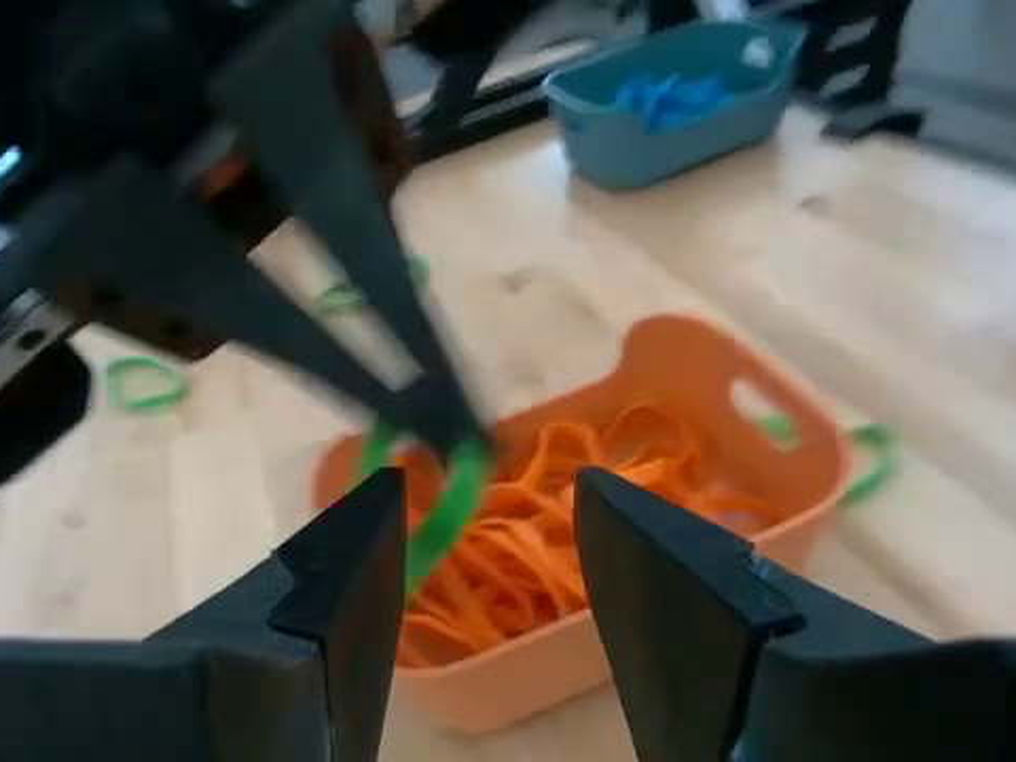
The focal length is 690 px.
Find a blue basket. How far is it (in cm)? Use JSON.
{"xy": [621, 155], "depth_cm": 43.4}
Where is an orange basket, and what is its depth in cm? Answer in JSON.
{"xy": [691, 369], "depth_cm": 24.6}
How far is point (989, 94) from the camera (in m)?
2.063
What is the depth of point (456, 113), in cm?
56.7
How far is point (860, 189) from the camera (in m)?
0.391
